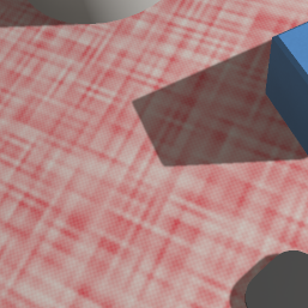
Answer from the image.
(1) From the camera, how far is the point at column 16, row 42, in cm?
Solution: roughly 21.4 cm
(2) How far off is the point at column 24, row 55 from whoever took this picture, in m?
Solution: roughly 0.210 m
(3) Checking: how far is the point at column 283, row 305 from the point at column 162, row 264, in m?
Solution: roughly 0.039 m
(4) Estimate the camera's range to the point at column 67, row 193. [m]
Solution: roughly 0.179 m
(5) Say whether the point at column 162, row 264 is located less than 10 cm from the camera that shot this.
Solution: nope
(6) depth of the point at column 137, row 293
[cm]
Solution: roughly 16.1 cm
